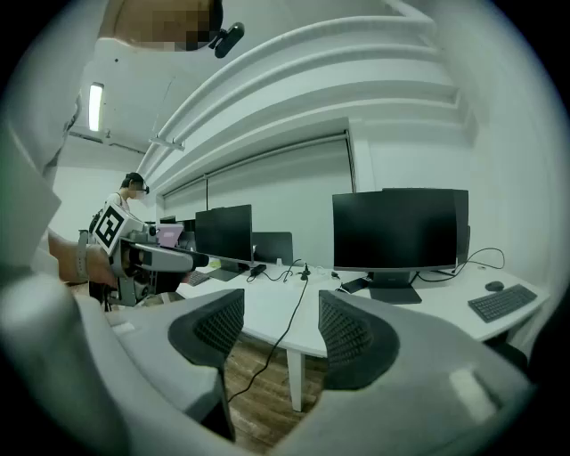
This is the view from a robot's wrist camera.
pixel <301, 114> distance to camera ... 895 mm.
nearer the camera, pixel <261, 133> or pixel <386, 161> ... Pixel <386, 161>.
more remote of pixel <272, 165> and pixel <336, 211> ... Pixel <272, 165>.
